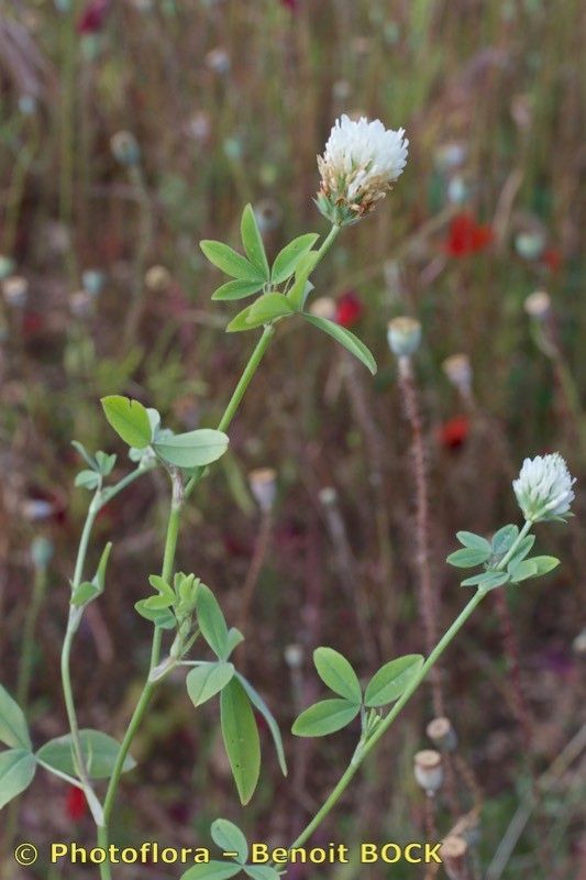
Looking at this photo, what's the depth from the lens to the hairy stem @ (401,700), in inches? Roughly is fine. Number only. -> 13
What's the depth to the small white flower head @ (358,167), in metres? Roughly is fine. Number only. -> 0.33
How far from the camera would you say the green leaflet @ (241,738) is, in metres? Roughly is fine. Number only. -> 0.36
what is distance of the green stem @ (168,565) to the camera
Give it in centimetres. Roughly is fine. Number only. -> 35
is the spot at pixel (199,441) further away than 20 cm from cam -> yes
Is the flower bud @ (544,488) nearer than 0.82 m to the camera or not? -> yes
